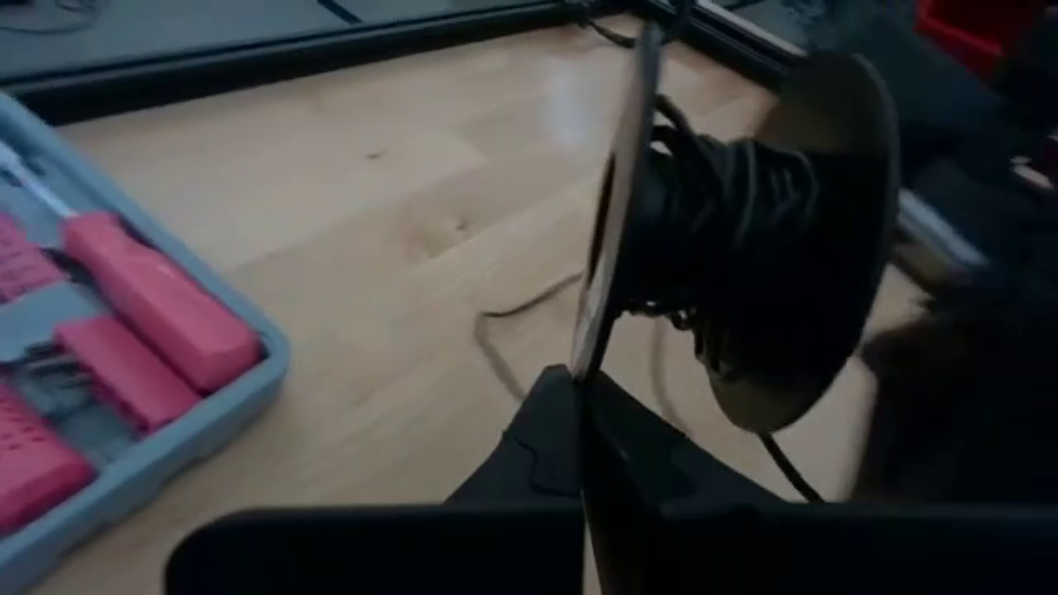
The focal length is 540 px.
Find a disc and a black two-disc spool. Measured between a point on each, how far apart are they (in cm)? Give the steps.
Disc: at (832, 116), depth ≈ 10.2 cm
Black two-disc spool: at (777, 313), depth ≈ 10.3 cm
Gap across the image ≈ 3.9 cm
Depth gap = 10.3 − 10.2 = 0.1 cm
Straight-line distance = √(gap across the image² + depth gap²) = √(3.9² + 0.1²) = 3.9 cm
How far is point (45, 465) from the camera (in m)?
0.142
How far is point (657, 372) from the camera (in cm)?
25.2
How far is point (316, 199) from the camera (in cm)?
27.1
